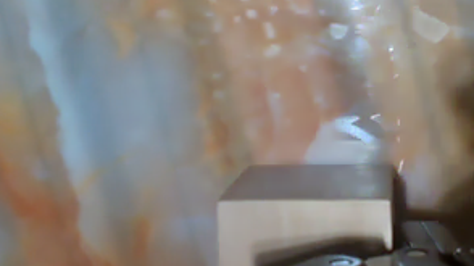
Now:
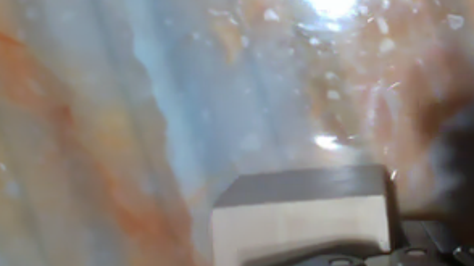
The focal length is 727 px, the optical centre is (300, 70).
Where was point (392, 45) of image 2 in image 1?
[277, 50]
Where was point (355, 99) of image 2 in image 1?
[239, 99]
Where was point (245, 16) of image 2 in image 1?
[138, 14]
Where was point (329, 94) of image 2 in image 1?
[215, 94]
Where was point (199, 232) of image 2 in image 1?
[86, 219]
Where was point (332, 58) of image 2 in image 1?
[220, 59]
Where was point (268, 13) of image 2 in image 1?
[160, 12]
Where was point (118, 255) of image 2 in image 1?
[10, 236]
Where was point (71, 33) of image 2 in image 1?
out of view
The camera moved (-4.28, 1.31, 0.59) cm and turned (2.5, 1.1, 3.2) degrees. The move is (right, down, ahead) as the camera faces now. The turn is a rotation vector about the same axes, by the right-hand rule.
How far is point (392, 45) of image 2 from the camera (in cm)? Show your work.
Match in image 1: (277, 50)
Lens distortion: small
Corrected for the turn = (277, 50) rotated by (-2.5, -1.1, -3.2) degrees = (263, 83)
Parallax in x = 263 - 392 = -129 px
Pixels from centre = 263 - 300 = -37 px
Depth = (focal length × move right - pixels from centre × move ahead) / parallax = (727 × (-4.28) - (-37) × 0.59) / (-129) = (-3111.56 - (-21.83)) / (-129) = -3089.73 / (-129) = 24.0 cm
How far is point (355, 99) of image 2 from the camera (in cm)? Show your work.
Match in image 1: (239, 99)
Lens distortion: small
Corrected for the turn = (239, 99) rotated by (-2.5, -1.1, -3.2) degrees = (227, 135)
Parallax in x = 227 - 355 = -128 px
Pixels from centre = 227 - 300 = -73 px
Depth = (focal length × move right - pixels from centre × move ahead) / parallax = (727 × (-4.28) - (-73) × 0.59) / (-128) = (-3111.56 - (-43.07)) / (-128) = -3068.49 / (-128) = 24.0 cm
